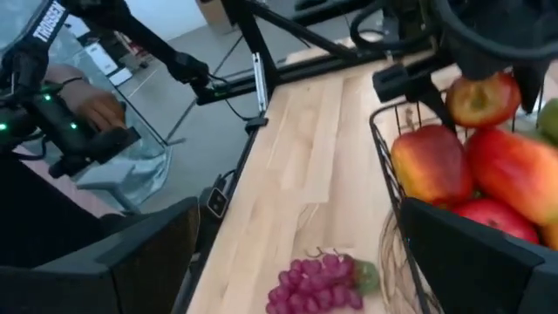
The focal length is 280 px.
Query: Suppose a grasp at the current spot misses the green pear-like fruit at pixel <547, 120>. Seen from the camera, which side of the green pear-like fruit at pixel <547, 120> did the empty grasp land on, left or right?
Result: left
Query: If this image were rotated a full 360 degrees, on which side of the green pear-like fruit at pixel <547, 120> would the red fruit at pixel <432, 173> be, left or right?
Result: left
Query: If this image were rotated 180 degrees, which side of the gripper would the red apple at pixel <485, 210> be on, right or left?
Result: left
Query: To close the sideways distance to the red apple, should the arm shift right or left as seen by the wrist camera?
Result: right
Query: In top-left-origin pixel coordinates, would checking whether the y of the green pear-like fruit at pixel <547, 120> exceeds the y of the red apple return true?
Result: no
